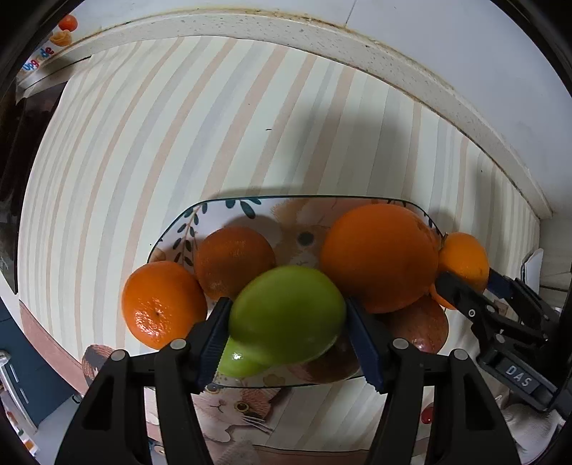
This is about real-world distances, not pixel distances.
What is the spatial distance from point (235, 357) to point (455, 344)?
287 mm

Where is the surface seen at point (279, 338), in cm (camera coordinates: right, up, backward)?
(-0.4, -4.2, -9.0)

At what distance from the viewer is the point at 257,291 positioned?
9.7 cm

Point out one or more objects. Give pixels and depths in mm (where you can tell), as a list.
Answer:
- red apple [425, 327]: 132 mm
- patterned plate [228, 209]: 159 mm
- green apple [286, 318]: 91 mm
- striped cloth [178, 142]: 177 mm
- speckled stone ledge [321, 39]

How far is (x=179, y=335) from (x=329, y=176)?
0.17 metres

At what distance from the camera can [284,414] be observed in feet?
0.63

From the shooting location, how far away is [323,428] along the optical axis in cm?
19.7

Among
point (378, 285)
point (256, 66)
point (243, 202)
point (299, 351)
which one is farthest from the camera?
point (256, 66)

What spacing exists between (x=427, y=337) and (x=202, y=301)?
0.543 feet

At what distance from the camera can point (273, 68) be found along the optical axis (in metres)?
0.18

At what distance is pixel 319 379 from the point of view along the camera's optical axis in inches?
5.26

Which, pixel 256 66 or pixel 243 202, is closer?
pixel 243 202

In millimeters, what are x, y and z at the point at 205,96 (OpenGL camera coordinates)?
(-84, 150, -177)

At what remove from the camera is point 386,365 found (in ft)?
0.21

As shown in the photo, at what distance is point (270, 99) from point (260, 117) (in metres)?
0.02

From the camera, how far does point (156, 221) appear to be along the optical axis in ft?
0.58

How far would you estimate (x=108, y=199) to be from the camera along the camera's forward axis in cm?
17.1

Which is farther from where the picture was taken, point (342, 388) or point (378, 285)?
point (342, 388)
